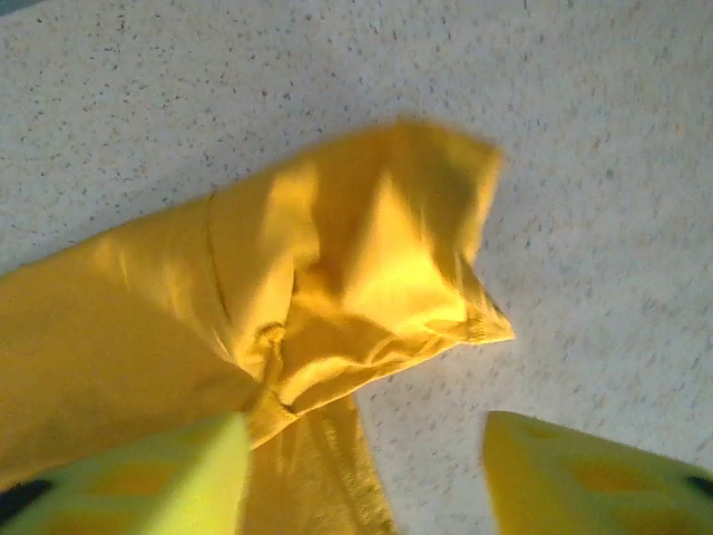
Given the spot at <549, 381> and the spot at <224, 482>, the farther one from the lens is the spot at <549, 381>.
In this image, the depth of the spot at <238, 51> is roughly twenty-seven centimetres.
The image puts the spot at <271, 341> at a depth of twenty-five centimetres.
